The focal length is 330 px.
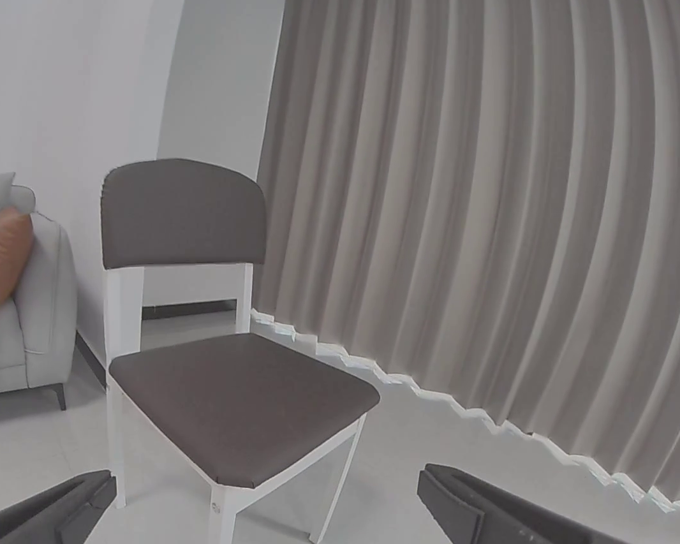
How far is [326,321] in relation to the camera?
1.976 metres

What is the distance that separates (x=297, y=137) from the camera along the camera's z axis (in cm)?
215.2

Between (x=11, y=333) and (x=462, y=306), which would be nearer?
(x=11, y=333)

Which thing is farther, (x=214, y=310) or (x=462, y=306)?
(x=214, y=310)

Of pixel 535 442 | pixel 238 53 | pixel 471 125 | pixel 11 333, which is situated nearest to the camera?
pixel 11 333

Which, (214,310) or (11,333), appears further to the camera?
(214,310)

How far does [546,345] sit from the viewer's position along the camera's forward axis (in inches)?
54.68

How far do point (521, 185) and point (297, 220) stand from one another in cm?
129.2

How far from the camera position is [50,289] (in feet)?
2.329

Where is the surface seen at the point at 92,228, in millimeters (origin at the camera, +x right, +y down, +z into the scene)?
(-916, -191, 1022)

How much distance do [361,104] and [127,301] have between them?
161.8cm

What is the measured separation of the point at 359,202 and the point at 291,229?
501 mm

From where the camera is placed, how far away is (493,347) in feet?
4.891

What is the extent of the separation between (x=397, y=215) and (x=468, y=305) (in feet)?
1.929

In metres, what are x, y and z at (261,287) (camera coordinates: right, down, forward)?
(-0.552, 0.110, 2.299)

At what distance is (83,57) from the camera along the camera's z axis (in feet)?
3.376

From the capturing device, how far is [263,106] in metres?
2.246

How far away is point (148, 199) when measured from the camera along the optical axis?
0.528 meters

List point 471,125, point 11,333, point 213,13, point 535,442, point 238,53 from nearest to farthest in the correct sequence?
point 11,333, point 535,442, point 471,125, point 213,13, point 238,53

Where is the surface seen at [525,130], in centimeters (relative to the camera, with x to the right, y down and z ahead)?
(85.5, -63.7, 140.3)

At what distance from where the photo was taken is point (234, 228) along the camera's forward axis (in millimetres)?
686

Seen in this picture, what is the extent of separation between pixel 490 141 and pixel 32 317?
6.338ft

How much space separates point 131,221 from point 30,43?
1.560 meters
